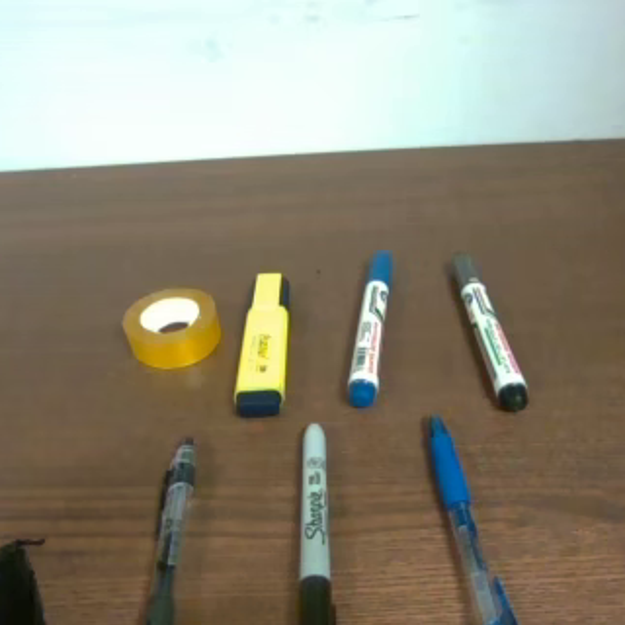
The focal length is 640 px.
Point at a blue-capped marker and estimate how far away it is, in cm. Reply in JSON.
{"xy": [364, 372], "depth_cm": 33.6}
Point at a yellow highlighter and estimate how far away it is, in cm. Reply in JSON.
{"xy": [264, 348], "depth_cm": 35.5}
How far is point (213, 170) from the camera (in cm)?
57.6
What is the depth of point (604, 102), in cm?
58.6
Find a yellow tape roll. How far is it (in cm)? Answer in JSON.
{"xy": [172, 331], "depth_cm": 38.2}
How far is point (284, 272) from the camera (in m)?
0.441
